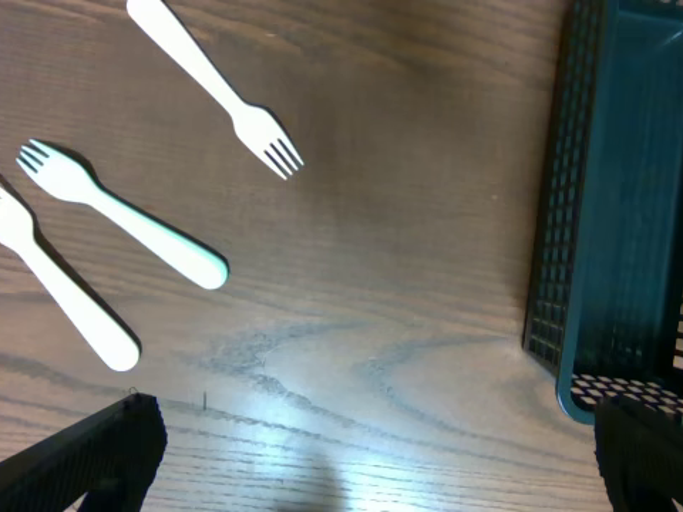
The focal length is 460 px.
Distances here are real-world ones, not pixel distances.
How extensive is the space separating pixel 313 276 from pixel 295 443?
116 millimetres

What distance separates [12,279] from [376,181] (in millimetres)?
253

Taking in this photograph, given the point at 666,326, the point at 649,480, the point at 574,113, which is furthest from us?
the point at 666,326

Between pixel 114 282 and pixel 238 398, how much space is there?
0.115 metres

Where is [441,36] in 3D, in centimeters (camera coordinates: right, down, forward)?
(7.2, -15.7, 32.4)

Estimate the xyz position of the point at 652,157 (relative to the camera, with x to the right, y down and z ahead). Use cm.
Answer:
(22.9, -7.3, 32.3)

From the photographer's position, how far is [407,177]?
12.74 inches

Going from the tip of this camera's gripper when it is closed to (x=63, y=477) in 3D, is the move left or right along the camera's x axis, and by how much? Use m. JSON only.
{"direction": "left", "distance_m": 0.048}

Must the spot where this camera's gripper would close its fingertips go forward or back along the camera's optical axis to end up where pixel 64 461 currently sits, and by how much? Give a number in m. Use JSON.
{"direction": "back", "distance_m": 0.022}

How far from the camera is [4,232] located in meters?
0.318

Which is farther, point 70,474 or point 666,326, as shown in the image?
point 666,326

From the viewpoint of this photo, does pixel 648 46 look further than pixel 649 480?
Yes

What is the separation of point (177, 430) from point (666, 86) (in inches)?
16.87

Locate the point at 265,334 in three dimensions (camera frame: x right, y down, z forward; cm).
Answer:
(-5.2, 5.4, 32.2)

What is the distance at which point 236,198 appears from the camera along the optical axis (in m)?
0.322

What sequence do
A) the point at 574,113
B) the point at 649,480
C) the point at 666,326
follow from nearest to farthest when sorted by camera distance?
the point at 649,480 < the point at 574,113 < the point at 666,326

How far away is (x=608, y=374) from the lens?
12.65 inches

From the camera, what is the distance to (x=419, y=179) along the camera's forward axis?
0.324m

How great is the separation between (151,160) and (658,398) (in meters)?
0.368

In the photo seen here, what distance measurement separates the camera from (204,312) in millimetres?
321

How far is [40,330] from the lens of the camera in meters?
0.320

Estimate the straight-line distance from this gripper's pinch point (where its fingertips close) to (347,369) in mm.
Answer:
231

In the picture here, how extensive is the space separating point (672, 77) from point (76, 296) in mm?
451

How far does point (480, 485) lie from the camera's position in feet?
1.057

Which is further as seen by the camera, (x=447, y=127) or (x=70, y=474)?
(x=447, y=127)

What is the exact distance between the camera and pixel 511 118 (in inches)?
12.78

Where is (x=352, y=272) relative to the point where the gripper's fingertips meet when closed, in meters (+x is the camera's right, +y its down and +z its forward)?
(0.003, -0.022, 0.227)
